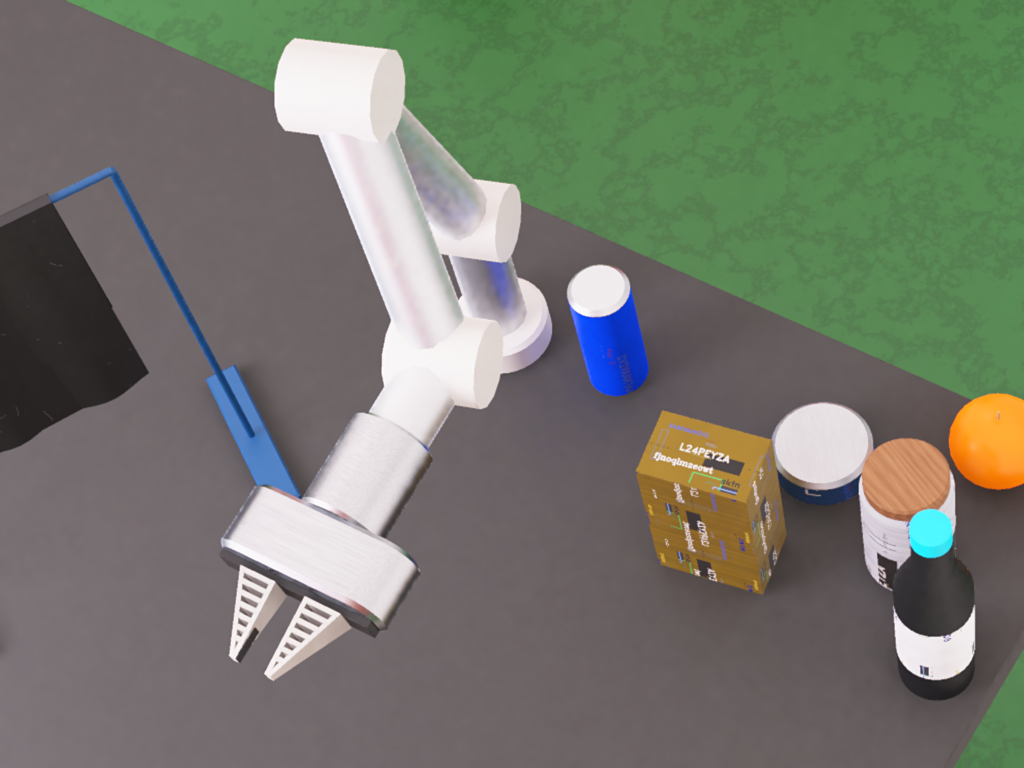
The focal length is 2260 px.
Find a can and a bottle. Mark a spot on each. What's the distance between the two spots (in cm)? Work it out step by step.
Can: pixel (821, 452), depth ≈ 187.6 cm
Bottle: pixel (934, 612), depth ≈ 165.8 cm
Difference in the image plane ≈ 12.3 cm
Depth difference = 187.6 - 165.8 = 21.8 cm
Distance = sqrt(difference in the image plane^2 + depth difference^2) = sqrt(12.3^2 + 21.8^2) = 25.0 cm
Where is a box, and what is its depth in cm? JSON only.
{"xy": [713, 501], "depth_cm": 174.5}
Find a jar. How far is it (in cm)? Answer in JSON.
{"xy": [898, 497], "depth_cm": 172.7}
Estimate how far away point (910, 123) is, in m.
2.837
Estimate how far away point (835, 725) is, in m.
1.784
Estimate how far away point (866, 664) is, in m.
1.807
